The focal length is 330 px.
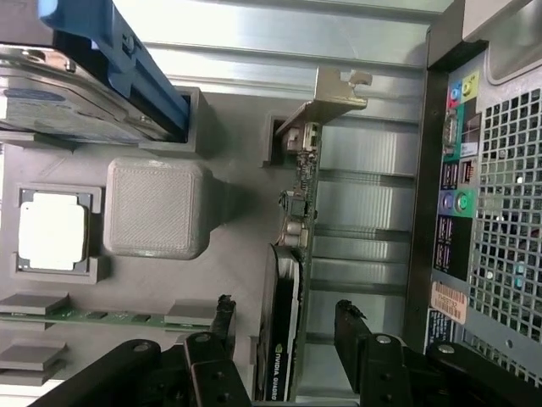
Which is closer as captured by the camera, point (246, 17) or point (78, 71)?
point (78, 71)

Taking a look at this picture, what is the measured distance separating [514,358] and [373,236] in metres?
0.11

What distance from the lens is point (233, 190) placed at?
23.4 centimetres

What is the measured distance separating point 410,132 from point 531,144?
0.316 feet

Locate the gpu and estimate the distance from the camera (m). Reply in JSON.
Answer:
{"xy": [292, 272], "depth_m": 0.160}

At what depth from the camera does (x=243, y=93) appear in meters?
0.24

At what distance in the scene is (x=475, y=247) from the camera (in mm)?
184

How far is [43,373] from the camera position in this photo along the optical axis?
21.4cm

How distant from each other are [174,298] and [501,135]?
222mm

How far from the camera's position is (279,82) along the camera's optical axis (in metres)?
0.24

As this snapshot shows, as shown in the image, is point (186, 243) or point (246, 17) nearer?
point (186, 243)

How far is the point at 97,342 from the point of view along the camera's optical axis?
0.767ft

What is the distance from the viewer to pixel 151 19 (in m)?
0.23

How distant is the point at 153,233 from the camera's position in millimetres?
93

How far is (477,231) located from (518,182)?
0.122ft

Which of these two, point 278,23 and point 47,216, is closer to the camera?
point 47,216

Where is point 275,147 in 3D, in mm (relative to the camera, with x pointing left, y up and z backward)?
(-3, 36, -204)

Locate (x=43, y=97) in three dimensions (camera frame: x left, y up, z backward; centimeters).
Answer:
(8.3, 4.0, -12.1)
